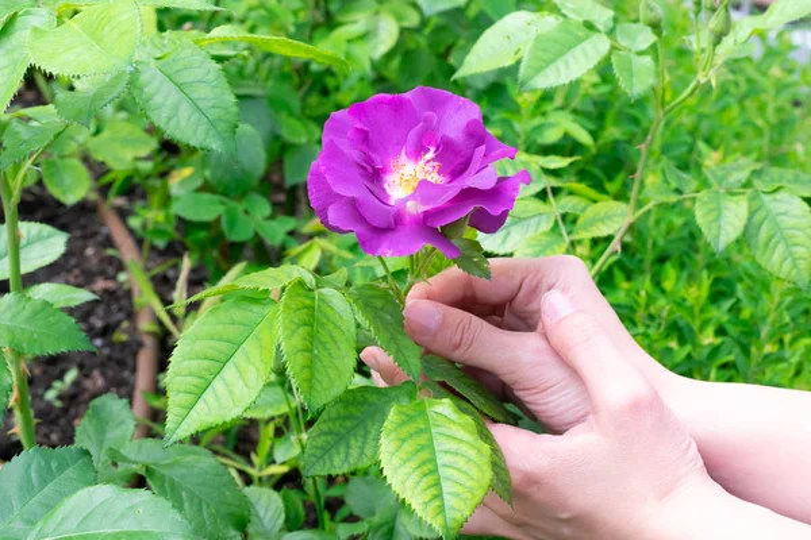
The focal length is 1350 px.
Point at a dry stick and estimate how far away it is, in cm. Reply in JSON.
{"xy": [139, 316], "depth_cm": 108.9}
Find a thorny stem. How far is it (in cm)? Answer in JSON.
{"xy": [645, 149], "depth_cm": 76.5}
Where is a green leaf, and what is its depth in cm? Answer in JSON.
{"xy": [279, 47], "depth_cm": 60.6}
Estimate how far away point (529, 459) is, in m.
0.634
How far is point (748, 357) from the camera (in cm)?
87.4
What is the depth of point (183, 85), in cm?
58.7
